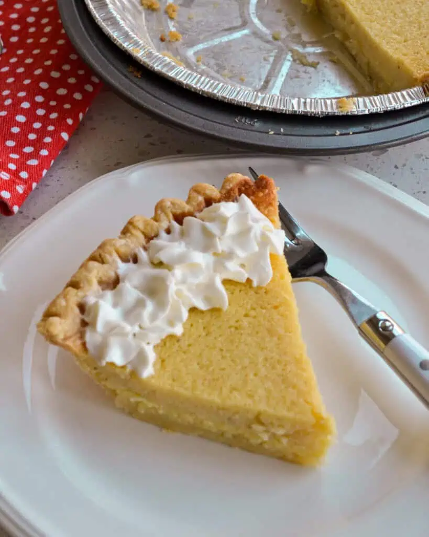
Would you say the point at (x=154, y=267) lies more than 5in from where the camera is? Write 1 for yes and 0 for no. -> 1
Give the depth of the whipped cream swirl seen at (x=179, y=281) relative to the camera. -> 28cm
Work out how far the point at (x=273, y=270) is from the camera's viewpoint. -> 30cm
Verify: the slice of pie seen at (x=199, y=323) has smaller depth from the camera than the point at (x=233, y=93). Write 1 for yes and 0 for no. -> 1
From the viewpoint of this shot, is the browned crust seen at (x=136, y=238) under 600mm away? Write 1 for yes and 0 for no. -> 1
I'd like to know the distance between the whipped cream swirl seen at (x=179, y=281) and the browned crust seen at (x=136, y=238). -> 3cm
